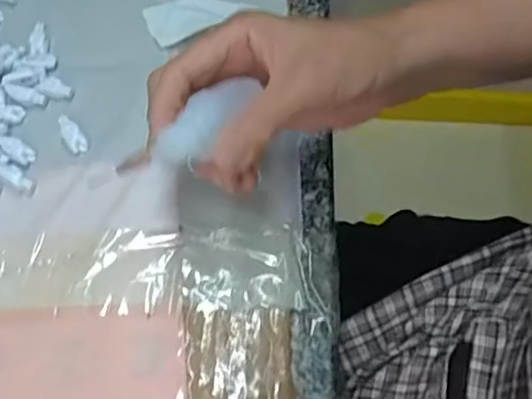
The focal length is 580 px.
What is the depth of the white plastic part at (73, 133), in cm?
37.5
